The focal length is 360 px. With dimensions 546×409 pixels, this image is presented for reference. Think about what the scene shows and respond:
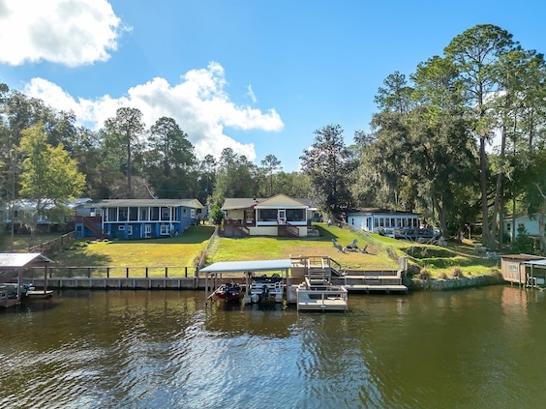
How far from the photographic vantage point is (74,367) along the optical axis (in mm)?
12735

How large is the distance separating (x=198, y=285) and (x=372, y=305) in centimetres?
1206

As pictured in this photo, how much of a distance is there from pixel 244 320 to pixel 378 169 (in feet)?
86.7

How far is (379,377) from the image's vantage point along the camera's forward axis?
1189 cm

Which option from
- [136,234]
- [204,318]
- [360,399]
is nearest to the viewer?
[360,399]

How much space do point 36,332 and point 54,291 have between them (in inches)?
415

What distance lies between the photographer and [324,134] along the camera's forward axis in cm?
5425

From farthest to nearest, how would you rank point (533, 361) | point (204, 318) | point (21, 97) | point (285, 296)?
point (21, 97) > point (285, 296) > point (204, 318) > point (533, 361)

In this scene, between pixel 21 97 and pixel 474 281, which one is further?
pixel 21 97

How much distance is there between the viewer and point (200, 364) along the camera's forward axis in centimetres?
1307

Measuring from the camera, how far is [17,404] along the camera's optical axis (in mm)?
10340

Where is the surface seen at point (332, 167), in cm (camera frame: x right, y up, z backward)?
(872, 538, -5317)

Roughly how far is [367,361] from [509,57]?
32242mm

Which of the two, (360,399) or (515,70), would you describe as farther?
(515,70)

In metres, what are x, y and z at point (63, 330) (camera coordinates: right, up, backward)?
(-9.72, -5.84, -17.02)

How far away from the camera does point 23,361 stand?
13.4 meters

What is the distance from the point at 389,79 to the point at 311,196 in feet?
67.7

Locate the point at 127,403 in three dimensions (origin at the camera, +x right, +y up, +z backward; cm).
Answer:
(-413, -566, -1039)

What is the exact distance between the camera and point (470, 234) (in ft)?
150

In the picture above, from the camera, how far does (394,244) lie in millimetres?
33600

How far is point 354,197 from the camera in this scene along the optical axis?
1963 inches

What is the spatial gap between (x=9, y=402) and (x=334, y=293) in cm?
1575

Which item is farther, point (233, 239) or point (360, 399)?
point (233, 239)
